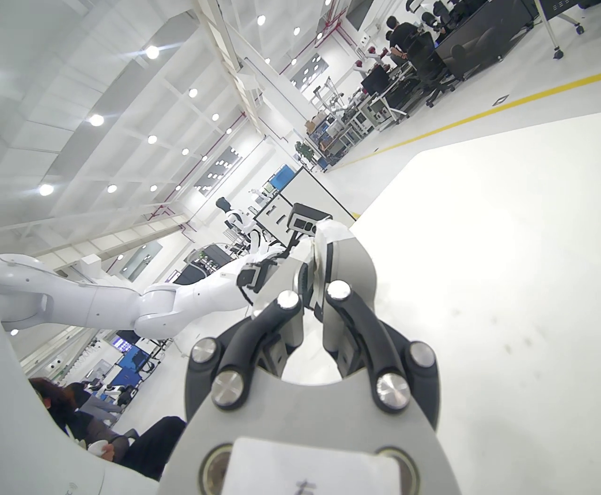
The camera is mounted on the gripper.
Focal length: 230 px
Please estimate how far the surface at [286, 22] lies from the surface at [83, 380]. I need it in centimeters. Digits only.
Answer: 819.0
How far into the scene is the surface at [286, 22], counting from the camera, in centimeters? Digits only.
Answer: 440.0
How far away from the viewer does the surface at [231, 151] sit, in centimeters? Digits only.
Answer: 580.2
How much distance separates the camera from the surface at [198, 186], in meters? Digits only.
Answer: 5.793
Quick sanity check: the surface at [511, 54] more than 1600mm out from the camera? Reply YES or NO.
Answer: YES
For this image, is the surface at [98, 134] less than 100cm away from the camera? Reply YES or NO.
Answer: NO
